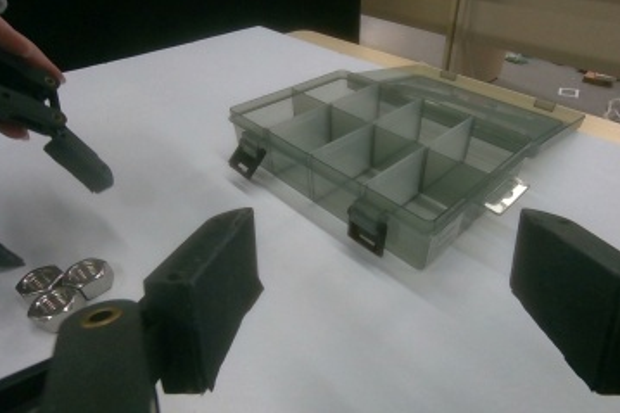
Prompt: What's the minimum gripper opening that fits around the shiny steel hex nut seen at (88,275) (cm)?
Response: It measures about 2.4 cm.

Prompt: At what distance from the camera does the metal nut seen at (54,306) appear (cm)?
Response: I'd say 19.1 cm.

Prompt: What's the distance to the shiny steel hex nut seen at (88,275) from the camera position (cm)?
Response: Its depth is about 20.7 cm.

